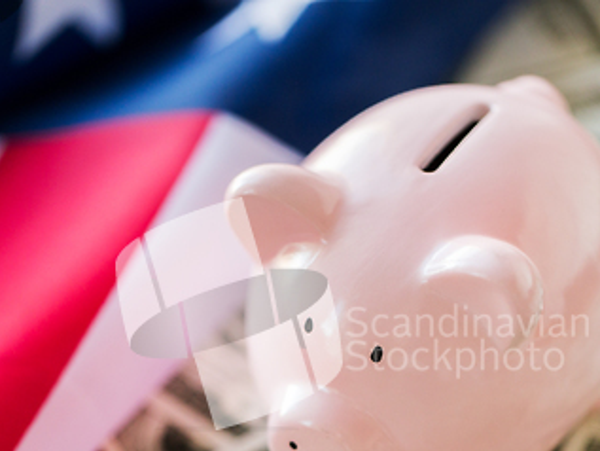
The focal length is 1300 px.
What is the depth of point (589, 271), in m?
0.292
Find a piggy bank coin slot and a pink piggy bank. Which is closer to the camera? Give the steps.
Piggy bank coin slot: at (453, 143), depth ≈ 30.2 cm
Pink piggy bank: at (451, 294), depth ≈ 26.9 cm
Compare the depths: 26.9 < 30.2
Answer: pink piggy bank
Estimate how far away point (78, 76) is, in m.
0.398
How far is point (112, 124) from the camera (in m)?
0.371
